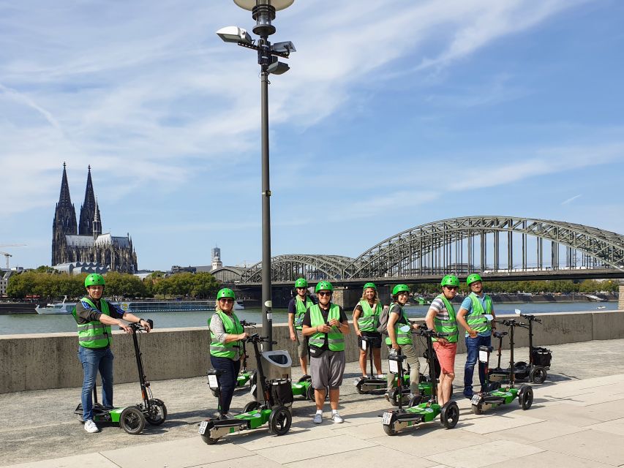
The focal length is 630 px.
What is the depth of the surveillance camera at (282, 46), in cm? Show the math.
Opposite edges: (271, 49), (295, 46)
Real size ≈ 35.5 cm
Size in pixels = √((295 - 271)² + (49 - 46)²) = 24 px
Depth = focal length × real size / size in pixels = 630 × 35.5 / 24 = 931.9 cm
